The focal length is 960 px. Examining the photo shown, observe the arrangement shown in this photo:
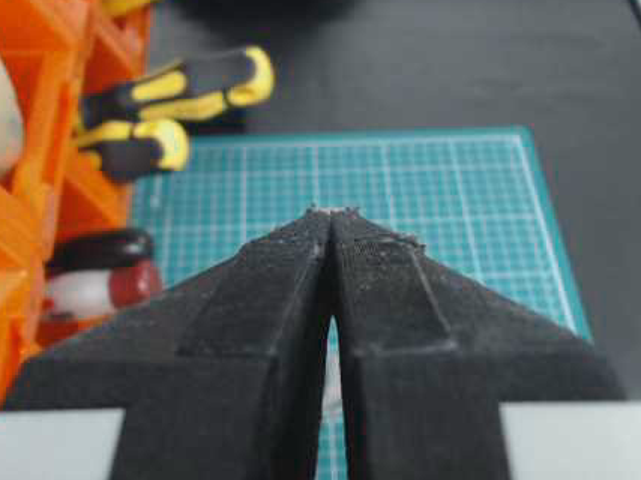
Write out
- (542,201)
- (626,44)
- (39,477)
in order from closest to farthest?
(39,477) → (542,201) → (626,44)

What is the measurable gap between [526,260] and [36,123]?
1.202 ft

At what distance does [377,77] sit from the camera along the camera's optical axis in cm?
72.4

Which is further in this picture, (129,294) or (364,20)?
(364,20)

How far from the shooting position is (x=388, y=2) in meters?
0.79

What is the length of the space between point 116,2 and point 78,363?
1.567ft

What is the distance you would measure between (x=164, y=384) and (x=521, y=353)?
2.9 cm

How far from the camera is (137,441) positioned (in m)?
0.07

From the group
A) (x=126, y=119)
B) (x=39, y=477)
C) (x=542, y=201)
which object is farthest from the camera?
(x=542, y=201)

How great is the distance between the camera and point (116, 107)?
1.469ft

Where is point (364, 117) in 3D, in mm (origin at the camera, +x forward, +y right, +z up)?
(694, 32, 89)

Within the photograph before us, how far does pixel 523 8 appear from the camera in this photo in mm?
786

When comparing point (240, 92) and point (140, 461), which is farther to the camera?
point (240, 92)

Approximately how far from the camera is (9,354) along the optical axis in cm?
26.7

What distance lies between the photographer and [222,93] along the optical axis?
447 millimetres

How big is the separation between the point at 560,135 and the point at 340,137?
159mm

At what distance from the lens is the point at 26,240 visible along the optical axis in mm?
283

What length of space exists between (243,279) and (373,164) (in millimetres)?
554

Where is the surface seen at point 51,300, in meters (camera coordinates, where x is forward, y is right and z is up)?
(0.379, -0.105, -0.024)

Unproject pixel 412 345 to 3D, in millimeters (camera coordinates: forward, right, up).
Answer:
(81, 8, -9)

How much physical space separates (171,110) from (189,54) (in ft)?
1.00

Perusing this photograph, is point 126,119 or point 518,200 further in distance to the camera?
point 518,200

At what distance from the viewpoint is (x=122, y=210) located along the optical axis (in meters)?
0.43
